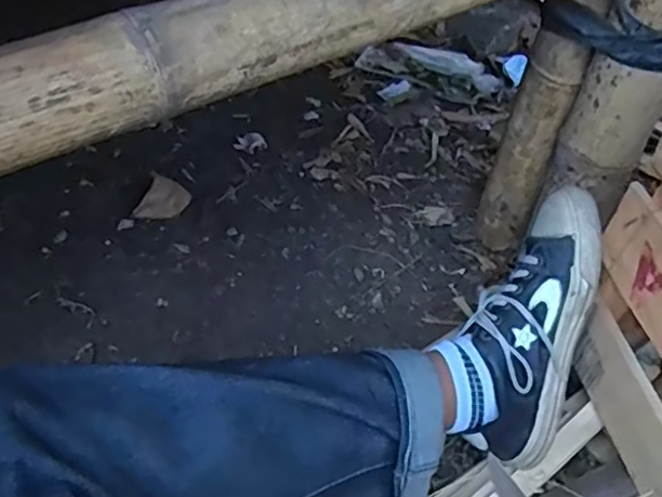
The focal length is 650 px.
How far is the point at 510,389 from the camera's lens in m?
0.58

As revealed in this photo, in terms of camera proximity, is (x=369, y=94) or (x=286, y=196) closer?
(x=286, y=196)

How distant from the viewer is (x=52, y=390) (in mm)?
395

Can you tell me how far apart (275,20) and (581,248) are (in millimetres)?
349

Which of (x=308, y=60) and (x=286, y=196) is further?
(x=286, y=196)

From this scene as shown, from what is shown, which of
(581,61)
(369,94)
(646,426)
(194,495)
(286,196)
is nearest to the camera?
(194,495)

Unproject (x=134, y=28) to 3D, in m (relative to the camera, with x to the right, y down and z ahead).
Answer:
(-0.115, -0.129, 0.384)

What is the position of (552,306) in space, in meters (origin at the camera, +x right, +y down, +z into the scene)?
(0.204, 0.054, 0.587)

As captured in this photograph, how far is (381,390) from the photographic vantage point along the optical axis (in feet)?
1.73

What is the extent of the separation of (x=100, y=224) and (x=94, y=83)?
53.1cm

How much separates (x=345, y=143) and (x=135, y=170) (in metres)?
0.32

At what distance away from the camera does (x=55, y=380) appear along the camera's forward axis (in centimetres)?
40.1

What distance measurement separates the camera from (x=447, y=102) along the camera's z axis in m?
1.13

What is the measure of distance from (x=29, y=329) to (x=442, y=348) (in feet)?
1.54

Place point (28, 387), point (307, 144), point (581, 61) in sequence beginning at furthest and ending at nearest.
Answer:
point (307, 144) > point (581, 61) > point (28, 387)

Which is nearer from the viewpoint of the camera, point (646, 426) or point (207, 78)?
point (207, 78)

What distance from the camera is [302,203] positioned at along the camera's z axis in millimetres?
920

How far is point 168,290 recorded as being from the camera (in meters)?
0.79

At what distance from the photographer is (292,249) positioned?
84.9 centimetres

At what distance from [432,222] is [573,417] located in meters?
0.35

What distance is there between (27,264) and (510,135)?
60.1 cm

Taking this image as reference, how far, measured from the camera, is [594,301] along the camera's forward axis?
23.27 inches

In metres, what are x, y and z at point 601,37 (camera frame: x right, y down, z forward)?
(0.255, -0.197, 0.603)
